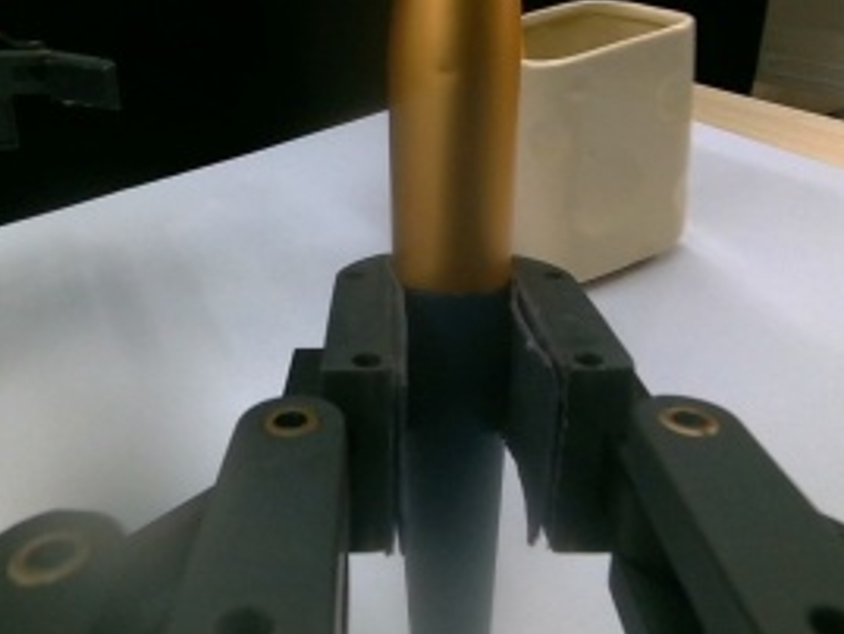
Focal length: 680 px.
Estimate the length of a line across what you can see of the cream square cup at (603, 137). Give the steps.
Actual size ≈ 12.7 cm
Edge pixels: (598, 275), (609, 2)
Size in pixels = √((609 - 598)² + (275 - 2)²) = 273 px
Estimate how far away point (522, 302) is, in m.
0.08
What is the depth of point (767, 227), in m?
0.33
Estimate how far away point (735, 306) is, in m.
0.28
